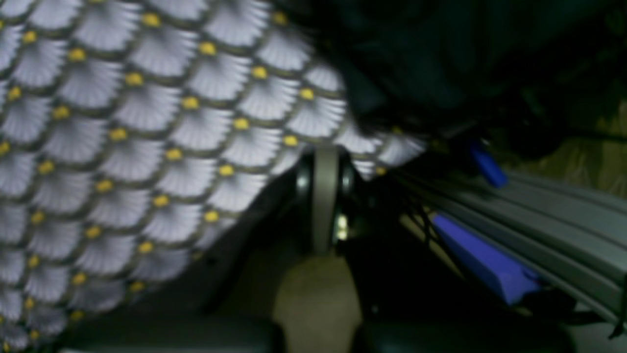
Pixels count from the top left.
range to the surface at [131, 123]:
134 mm
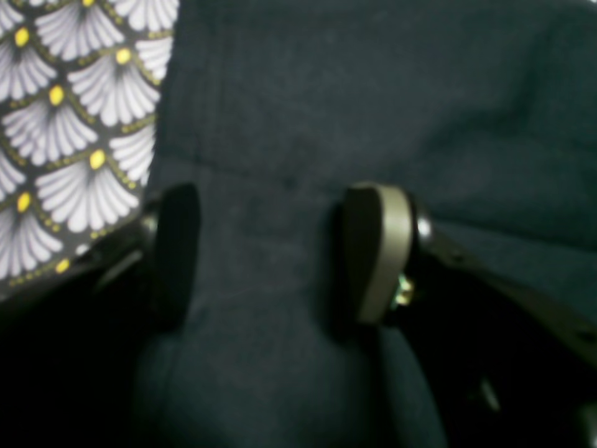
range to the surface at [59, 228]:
111 mm
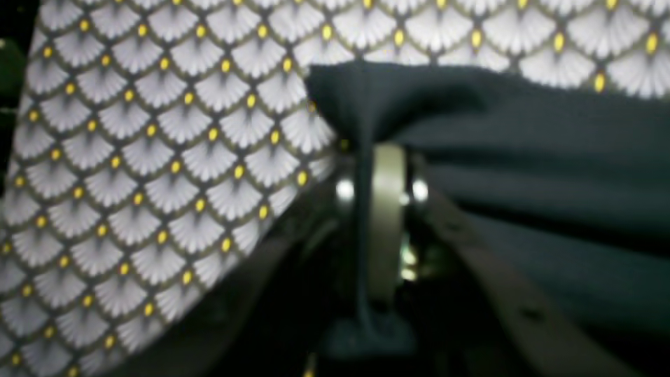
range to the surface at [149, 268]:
221 mm
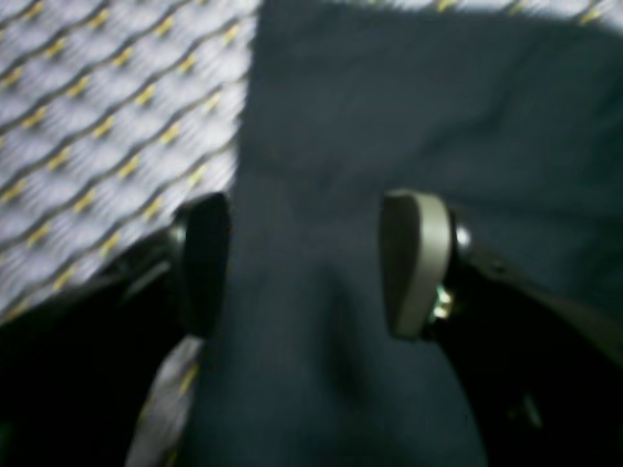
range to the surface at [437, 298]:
87 mm
